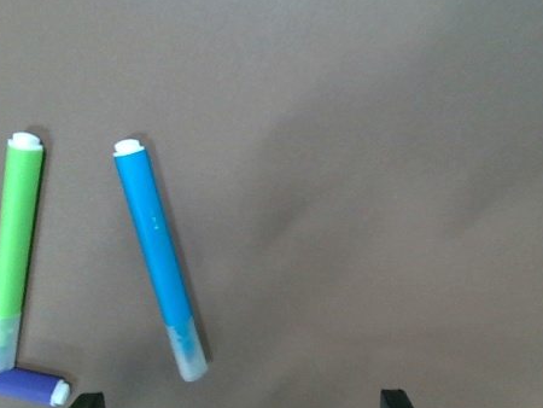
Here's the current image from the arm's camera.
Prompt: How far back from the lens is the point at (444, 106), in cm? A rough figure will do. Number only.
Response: 23

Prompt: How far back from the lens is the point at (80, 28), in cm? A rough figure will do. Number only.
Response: 22

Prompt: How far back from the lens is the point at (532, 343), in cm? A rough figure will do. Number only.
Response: 26

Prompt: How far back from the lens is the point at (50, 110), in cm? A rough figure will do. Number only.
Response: 23

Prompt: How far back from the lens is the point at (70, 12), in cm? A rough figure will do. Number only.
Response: 22

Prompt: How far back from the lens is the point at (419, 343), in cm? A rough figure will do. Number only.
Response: 26

